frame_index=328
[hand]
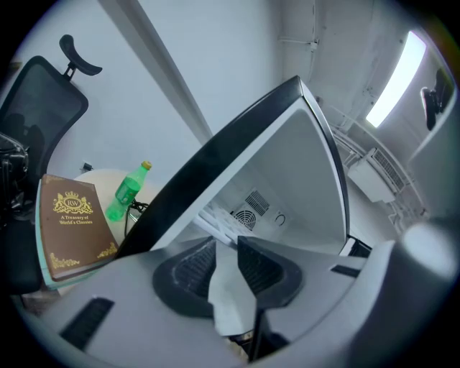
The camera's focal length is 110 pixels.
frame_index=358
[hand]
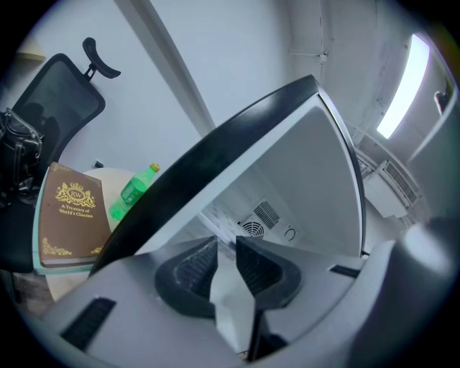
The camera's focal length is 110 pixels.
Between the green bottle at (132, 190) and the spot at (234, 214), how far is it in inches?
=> About 12.0 in
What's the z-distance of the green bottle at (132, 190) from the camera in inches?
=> About 10.3 in
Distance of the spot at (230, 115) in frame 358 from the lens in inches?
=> About 41.5 in
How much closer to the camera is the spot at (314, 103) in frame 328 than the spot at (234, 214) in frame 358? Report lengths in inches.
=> 7.6 in
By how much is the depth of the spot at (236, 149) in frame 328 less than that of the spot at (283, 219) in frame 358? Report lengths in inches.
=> 9.4 in
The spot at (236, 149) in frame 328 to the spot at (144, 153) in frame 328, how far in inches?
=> About 49.4 in
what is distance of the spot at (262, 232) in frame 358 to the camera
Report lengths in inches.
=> About 11.4 in
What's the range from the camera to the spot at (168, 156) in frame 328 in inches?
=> About 46.1 in
